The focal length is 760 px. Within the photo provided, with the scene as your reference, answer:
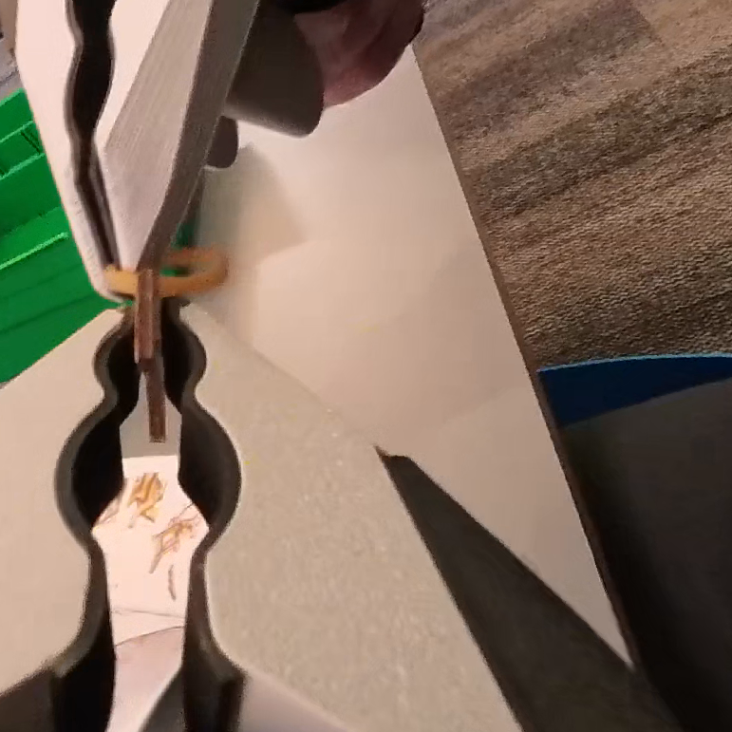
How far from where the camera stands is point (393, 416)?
366 millimetres

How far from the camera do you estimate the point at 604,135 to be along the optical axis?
4.440 feet

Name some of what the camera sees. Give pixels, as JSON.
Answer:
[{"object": "tan rubber band", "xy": [191, 272]}]

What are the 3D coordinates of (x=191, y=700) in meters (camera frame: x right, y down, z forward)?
(-0.018, 0.034, 0.074)

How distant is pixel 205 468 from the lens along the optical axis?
0.098 m

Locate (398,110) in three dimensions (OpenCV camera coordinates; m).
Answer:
(0.009, -0.152, 0.486)

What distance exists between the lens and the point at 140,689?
0.308m

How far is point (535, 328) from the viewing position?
119.8cm

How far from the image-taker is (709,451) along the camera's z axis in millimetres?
332

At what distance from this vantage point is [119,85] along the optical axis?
0.129 m

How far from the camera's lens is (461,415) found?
13.84 inches
